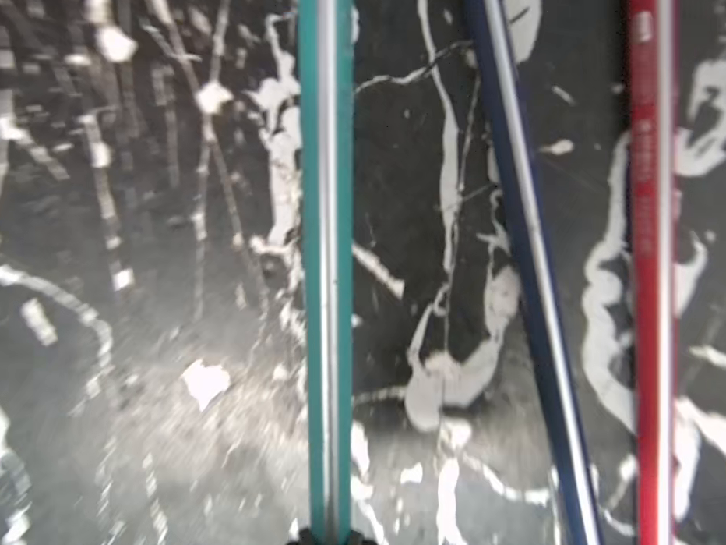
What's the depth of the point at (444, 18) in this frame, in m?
0.104m
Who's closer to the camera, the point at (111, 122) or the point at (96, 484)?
The point at (111, 122)
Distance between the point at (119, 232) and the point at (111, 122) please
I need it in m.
0.023m
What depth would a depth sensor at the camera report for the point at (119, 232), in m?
0.119m
